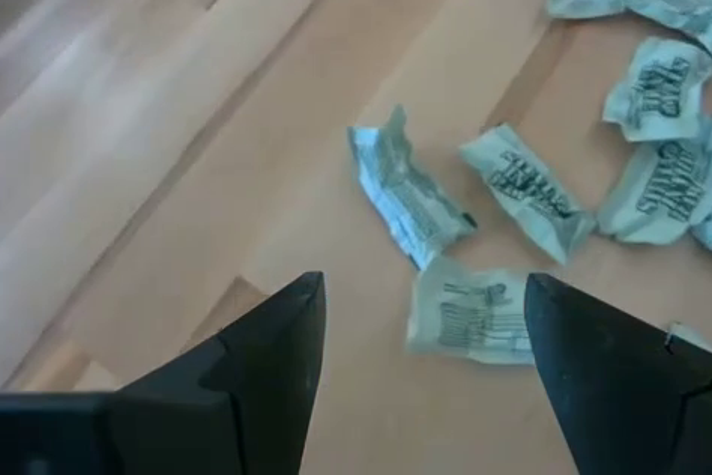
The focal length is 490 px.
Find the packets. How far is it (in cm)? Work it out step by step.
Position in the image: (469, 314)
Edges: (467, 359), (484, 270)
Apparent size = √((484 − 467)² + (359 − 270)²) = 91 px
Actual size ≈ 3.1 cm
Distance = focal length × actual size / apparent size = 490 × 3.1 / 91 = 16.7 cm
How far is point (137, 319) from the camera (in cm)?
17.5
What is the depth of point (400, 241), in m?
0.174
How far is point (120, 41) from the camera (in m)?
0.213
